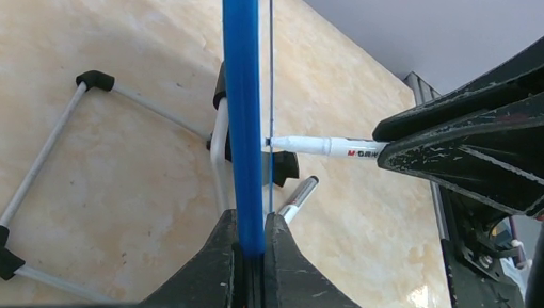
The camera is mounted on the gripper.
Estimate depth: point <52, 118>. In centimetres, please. Depth: 26.8 cm.
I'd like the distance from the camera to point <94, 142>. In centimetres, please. 27.7 cm.
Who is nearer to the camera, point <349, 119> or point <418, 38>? Point <349, 119> sits closer.
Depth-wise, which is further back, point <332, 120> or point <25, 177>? Point <332, 120> is the more distant one.
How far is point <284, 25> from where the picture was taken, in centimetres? 58.4 cm, roughly.
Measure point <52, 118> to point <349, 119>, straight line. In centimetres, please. Looks like 33.6 cm.
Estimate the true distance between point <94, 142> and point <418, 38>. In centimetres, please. Close to 61.2 cm.
